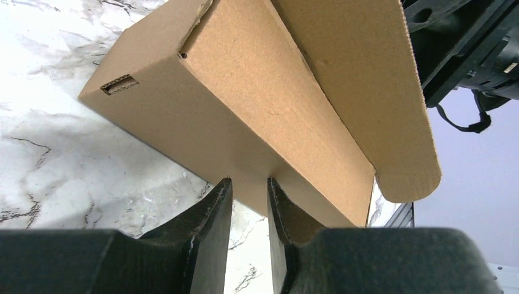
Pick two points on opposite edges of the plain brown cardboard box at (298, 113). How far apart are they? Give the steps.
True span ≈ 17.3 cm
Edge pixels: (100, 113), (425, 113)
Apparent span = 425 - 100 = 325 px
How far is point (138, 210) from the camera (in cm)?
16.3
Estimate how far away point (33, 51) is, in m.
0.125
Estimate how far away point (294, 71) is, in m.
0.126
